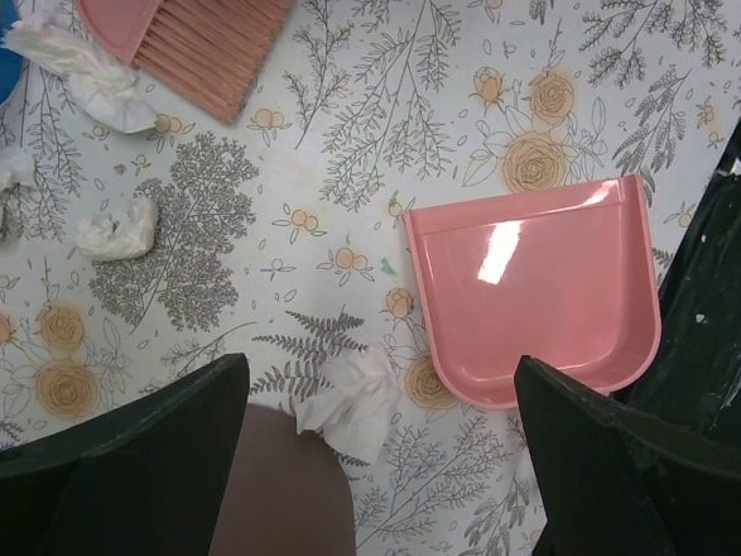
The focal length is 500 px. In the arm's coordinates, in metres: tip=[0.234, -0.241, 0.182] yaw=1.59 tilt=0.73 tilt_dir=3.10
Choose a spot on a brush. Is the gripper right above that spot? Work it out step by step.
Brush: pixel (203, 47)
Going straight down, the gripper lands at: (371, 298)
Offset right in the image ≈ -0.094 m
Offset up in the image ≈ 0.145 m
Image right, in the arm's axes = (cos(yaw), sin(yaw)) = (cos(1.59), sin(1.59)) = (-0.019, 1.000)
Image up, in the arm's axes = (-sin(yaw), cos(yaw)) = (-1.000, -0.019)
Move = offset right × image right + offset up × image up = -0.094 × (-0.019, 1.000) + 0.145 × (-1.000, -0.019) = (-0.143, -0.097) m
New position = tip + move = (0.234, -0.241) + (-0.143, -0.097) = (0.091, -0.338) m
Distance to move = √((-0.143)² + (-0.097)²) = 0.173 m
Lined up (within 0.02 m)? 0.173 ≥ 0.02, so no
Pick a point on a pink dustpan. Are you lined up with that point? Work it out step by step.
Pink dustpan: pixel (540, 274)
Going straight down, the gripper lands at: (371, 298)
Offset right in the image ≈ 0.106 m
Offset up in the image ≈ 0.015 m
Image right, in the arm's axes = (cos(yaw), sin(yaw)) = (cos(1.59), sin(1.59)) = (-0.019, 1.000)
Image up, in the arm's axes = (-sin(yaw), cos(yaw)) = (-1.000, -0.019)
Move = offset right × image right + offset up × image up = 0.106 × (-0.019, 1.000) + 0.015 × (-1.000, -0.019) = (-0.017, 0.106) m
New position = tip + move = (0.234, -0.241) + (-0.017, 0.106) = (0.217, -0.135) m
Distance to move = √((-0.017)² + 0.106²) = 0.107 m
Lined up (within 0.02 m)? 0.107 ≥ 0.02, so no
